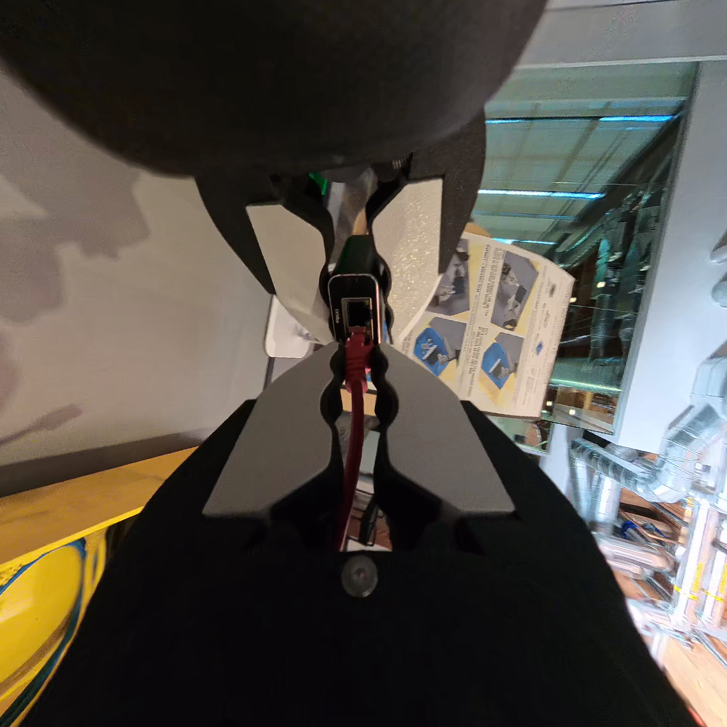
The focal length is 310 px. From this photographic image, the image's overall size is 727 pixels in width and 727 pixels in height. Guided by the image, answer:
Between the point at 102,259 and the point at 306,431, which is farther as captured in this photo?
the point at 102,259

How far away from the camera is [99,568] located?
0.30 metres

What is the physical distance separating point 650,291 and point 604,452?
55.47 inches

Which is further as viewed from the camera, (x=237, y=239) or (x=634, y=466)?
(x=634, y=466)

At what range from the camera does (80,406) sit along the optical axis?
0.27m

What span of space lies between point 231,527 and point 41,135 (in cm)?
31.9

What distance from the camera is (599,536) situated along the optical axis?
8.600ft

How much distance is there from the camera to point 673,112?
10.251 ft

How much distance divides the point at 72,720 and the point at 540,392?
2.235 feet

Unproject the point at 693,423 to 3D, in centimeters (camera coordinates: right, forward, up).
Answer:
(231.2, 213.9, -41.8)

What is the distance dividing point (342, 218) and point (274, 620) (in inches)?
26.73

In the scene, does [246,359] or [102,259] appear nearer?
[102,259]

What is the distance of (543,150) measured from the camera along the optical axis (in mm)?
3975

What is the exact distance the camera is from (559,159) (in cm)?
407.4

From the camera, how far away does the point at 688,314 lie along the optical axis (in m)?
2.28

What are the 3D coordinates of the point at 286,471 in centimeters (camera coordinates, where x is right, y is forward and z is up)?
(-1.8, 7.2, -2.6)

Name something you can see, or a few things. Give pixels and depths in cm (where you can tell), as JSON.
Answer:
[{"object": "plug", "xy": [358, 338], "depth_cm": 13.7}, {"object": "red ethernet cord", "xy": [356, 413]}]

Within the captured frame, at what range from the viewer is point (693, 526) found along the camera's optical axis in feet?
6.89
